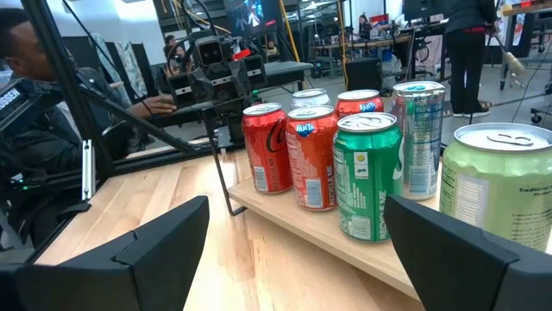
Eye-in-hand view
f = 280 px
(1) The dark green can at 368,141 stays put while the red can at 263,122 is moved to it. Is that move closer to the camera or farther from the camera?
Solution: closer
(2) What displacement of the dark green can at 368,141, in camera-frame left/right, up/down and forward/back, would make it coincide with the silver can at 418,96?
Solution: 70 mm to the right, 51 mm up, 49 mm forward
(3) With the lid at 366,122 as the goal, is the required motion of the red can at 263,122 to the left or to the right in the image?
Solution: right
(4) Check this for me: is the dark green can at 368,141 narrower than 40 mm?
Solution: nope
